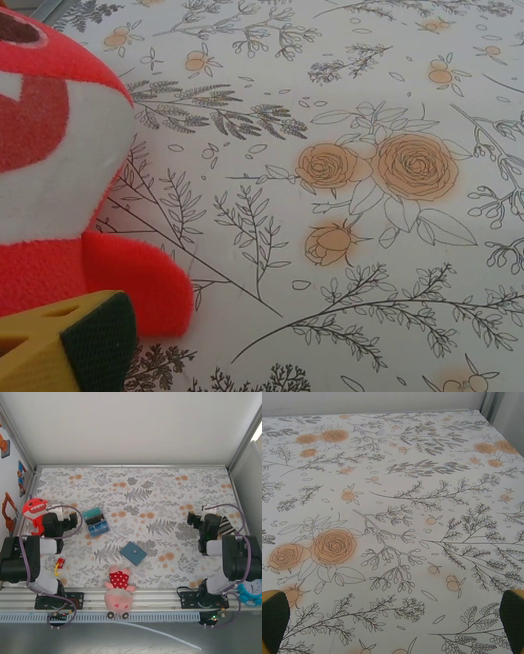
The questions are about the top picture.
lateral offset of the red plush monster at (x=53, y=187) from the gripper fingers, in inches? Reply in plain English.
Lining my fingers up with the red plush monster at (x=53, y=187) takes a sideways move of 3.3 in left.
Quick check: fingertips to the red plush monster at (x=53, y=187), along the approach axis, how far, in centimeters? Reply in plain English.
The approach-axis offset between the TCP and the red plush monster at (x=53, y=187) is 3.6 cm.
